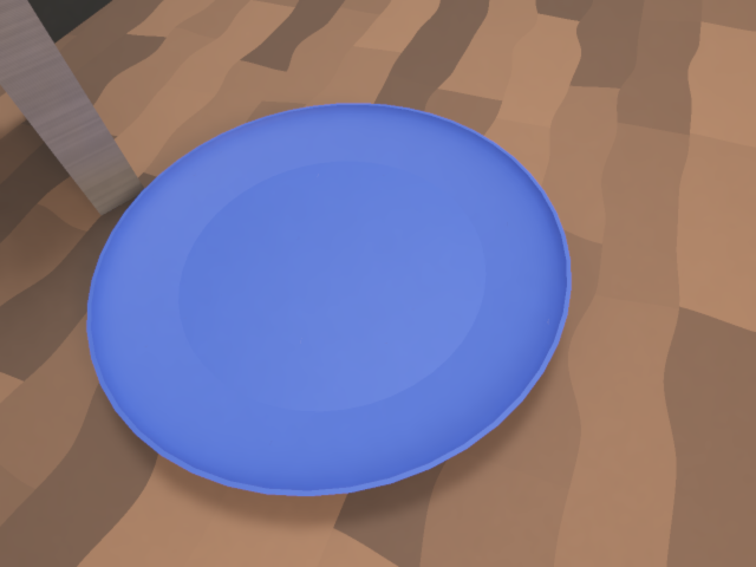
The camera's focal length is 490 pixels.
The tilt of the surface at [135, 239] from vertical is 64 degrees.
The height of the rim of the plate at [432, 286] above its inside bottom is 0.015 meters.
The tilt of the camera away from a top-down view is 35 degrees.
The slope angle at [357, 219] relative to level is 0 degrees.
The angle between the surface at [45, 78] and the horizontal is 90 degrees.
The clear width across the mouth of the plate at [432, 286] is 0.233 meters.
